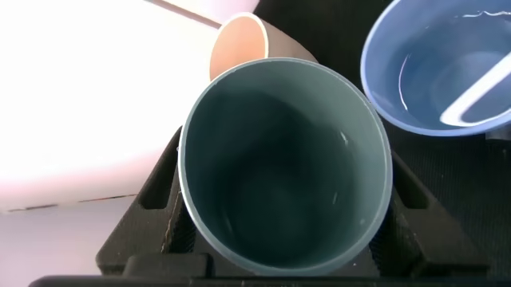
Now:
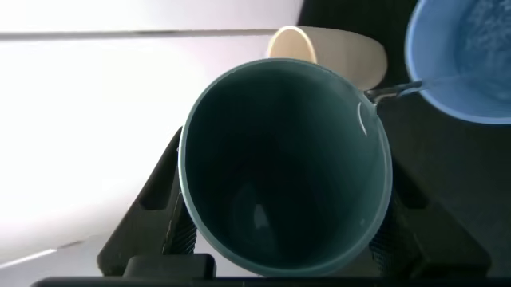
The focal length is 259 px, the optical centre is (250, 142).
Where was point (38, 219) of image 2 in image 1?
out of view
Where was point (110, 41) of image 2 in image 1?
out of view
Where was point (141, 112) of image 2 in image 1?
[33, 63]
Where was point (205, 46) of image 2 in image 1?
[143, 13]
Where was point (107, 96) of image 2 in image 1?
out of view
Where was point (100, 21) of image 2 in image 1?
out of view
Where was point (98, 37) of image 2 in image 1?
out of view
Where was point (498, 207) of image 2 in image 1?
hidden
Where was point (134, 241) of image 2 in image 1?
on the gripper
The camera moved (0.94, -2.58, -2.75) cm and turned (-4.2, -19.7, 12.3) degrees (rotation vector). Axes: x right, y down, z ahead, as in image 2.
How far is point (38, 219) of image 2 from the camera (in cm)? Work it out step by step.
In image 1: out of view, so can't triangulate
Depth by eye ≈ 44.2 cm
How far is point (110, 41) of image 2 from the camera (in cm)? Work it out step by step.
In image 1: out of view, so can't triangulate
Depth by eye ≈ 30.9 cm
